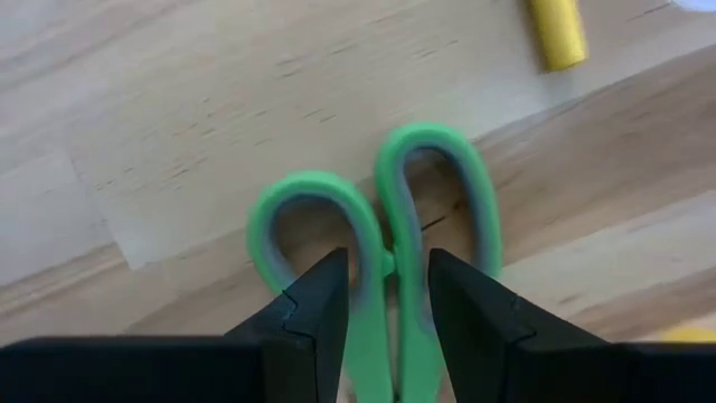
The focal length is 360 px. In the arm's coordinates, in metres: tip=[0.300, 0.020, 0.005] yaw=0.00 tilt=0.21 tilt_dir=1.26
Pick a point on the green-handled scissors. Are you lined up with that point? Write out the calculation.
Green-handled scissors: pixel (380, 242)
Where the gripper would land: (392, 265)
Gap right in the picture ≈ -0.003 m
Gap up in the picture ≈ 0.008 m
Picture right, in the arm's axes = (cos(yaw), sin(yaw)) = (cos(0.00), sin(0.00)) = (1.000, 0.000)
Picture up, in the arm's axes = (-sin(yaw), cos(yaw)) = (0.000, 1.000)
Move = gap right * picture right + gap up * picture up = -0.003 * (1.000, 0.000) + 0.008 * (0.000, 1.000) = (-0.003, 0.008) m
Target = tip + move = (0.300, 0.020) + (-0.003, 0.008) = (0.297, 0.028) m
Length of the move = sqrt((-0.003)^2 + 0.008^2) = 0.009 m
Lined up (within 0.02 m)? 0.009 < 0.02, so yes
